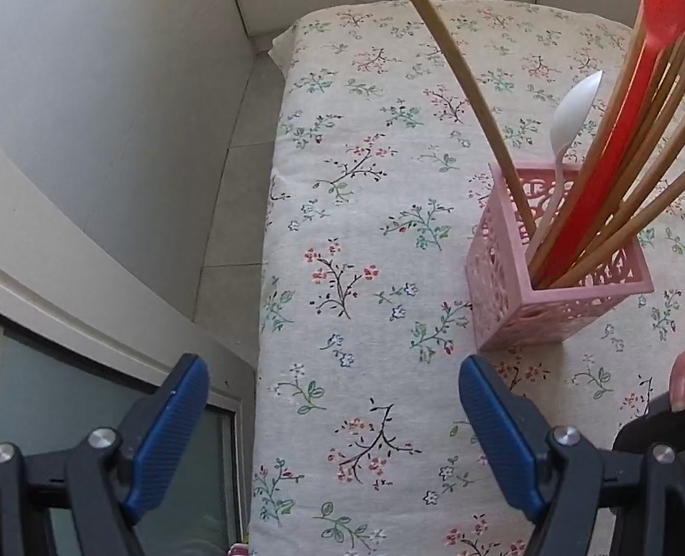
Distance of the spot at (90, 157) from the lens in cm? The spot at (90, 157) sits about 34 centimetres away.
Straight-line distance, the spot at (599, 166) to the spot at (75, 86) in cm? My estimate is 46 centimetres.
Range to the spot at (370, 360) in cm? 23 centimetres from the camera.
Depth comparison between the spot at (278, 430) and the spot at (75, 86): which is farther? The spot at (75, 86), I'd say.
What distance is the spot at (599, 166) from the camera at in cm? The spot at (599, 166) sits about 15 centimetres away.
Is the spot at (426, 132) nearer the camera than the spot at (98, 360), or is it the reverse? The spot at (98, 360) is closest.
